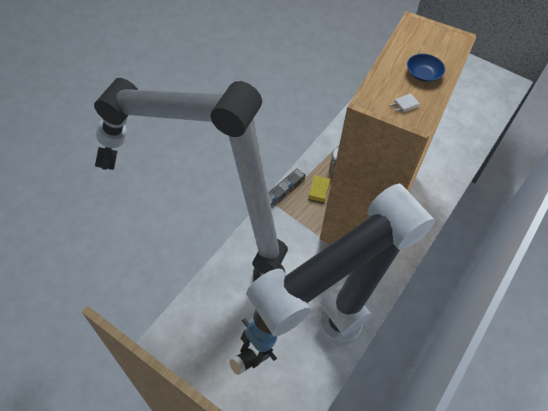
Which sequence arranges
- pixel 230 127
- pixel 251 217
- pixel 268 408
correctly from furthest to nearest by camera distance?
pixel 268 408 → pixel 251 217 → pixel 230 127

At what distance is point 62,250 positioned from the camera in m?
2.568

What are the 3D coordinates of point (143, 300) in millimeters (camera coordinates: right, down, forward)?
(-603, 441, 2438)

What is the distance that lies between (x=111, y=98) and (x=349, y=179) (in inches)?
25.96

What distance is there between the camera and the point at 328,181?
1892mm

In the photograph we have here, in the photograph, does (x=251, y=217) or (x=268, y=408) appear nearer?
(x=251, y=217)

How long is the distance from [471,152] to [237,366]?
1.266 m

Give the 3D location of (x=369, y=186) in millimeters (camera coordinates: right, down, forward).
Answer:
(262, -53, 1451)

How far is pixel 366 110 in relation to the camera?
125.9 cm

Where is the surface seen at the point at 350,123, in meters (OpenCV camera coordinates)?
(0.189, -0.201, 1.301)

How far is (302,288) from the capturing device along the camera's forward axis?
45.02 inches

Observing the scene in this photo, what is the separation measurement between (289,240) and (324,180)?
264 mm

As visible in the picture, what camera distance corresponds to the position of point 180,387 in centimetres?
115.4

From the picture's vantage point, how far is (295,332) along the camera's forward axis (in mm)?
1613

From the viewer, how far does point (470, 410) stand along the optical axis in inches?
87.26

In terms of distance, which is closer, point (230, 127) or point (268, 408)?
point (230, 127)

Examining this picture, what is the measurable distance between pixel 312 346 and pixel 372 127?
0.700 meters

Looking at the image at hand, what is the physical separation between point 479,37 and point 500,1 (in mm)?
185

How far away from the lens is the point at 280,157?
2.930 metres

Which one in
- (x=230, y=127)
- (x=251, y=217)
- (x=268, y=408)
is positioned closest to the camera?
(x=230, y=127)

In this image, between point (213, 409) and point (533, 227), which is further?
point (533, 227)

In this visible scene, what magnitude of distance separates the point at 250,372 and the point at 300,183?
698 millimetres

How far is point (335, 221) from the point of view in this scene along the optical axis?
166.6 cm
